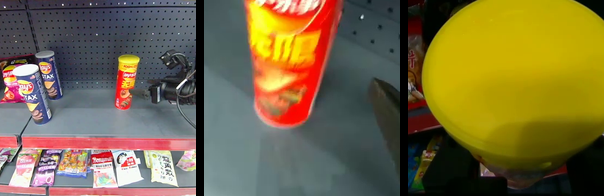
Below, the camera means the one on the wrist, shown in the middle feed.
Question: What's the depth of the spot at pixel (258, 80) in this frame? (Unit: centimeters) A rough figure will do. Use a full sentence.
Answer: The distance from the camera to the spot at pixel (258, 80) is 20 cm.

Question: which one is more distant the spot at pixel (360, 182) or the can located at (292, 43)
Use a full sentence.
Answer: From the camera's viewpoint, the farther of the spot at pixel (360, 182) and the can located at (292, 43) is the spot at pixel (360, 182).

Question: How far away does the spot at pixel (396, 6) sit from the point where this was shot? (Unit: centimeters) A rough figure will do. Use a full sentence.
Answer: The depth at the spot at pixel (396, 6) is 29 cm.

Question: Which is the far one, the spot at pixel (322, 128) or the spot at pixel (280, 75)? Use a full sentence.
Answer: Between the spot at pixel (322, 128) and the spot at pixel (280, 75), the more distant from the lens is the spot at pixel (322, 128).

